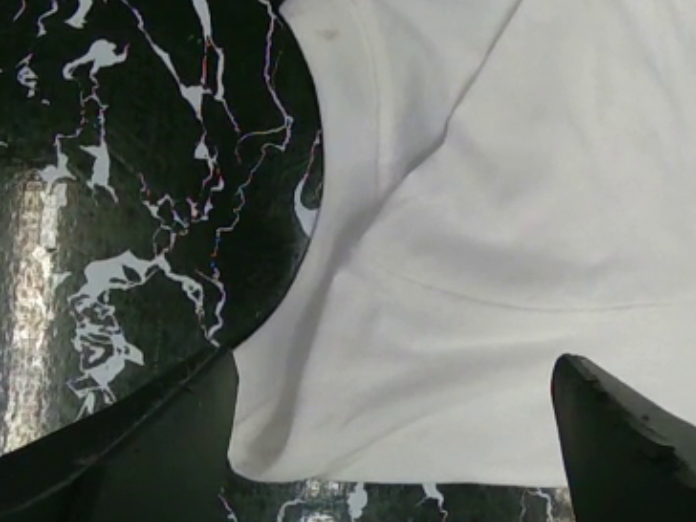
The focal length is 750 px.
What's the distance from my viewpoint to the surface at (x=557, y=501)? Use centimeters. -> 33.1 cm.
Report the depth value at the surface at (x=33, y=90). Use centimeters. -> 27.0 cm.
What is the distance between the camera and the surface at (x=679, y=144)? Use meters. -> 0.315 m.
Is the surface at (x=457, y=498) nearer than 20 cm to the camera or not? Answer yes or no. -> No.
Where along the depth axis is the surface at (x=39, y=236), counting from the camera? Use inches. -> 10.8 in.
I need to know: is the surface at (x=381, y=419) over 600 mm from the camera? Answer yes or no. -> No.
